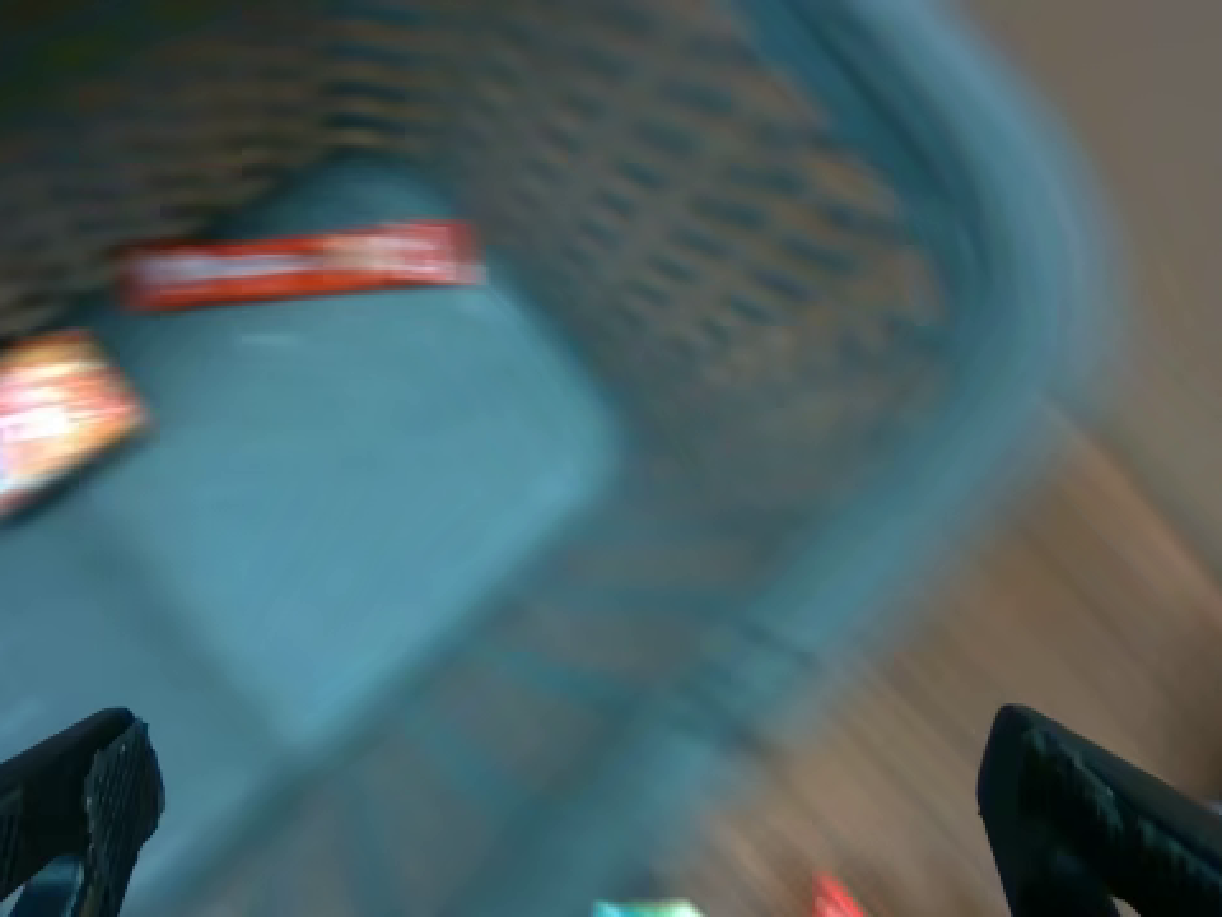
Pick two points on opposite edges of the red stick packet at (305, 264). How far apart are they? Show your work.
True span ~ 16.7 cm
Endpoints: (122, 281), (475, 249)
Apparent span = sqrt((475 - 122)**2 + (281 - 249)**2) = 354 px
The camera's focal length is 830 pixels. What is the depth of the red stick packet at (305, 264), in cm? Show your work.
Distance from the camera = focal length * true span / apparent span = 830 * 16.7 / 354 = 39.2 cm
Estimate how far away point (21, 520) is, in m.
0.359
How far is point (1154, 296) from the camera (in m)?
0.486
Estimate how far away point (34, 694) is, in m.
0.349
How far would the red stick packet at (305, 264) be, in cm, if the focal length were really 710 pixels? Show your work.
Distance from the camera = focal length * true span / apparent span = 710 * 16.7 / 354 = 33.5 cm
